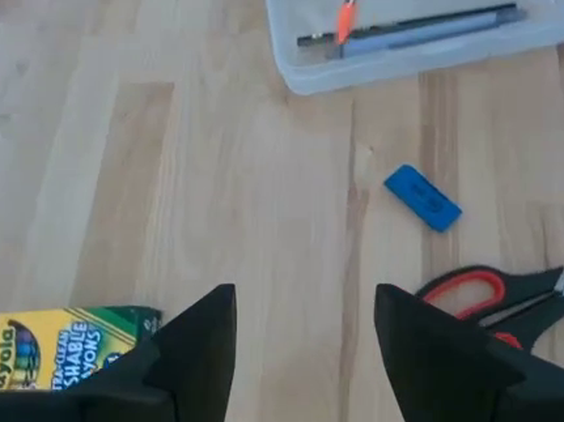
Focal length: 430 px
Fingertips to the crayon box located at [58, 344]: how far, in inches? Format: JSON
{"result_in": 8.2}
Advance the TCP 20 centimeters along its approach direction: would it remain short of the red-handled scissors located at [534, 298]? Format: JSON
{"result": false}
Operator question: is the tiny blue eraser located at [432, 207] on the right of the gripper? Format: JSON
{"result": true}
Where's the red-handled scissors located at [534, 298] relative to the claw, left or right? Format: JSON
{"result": "right"}
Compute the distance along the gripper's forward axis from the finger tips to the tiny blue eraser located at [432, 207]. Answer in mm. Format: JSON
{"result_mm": 159}
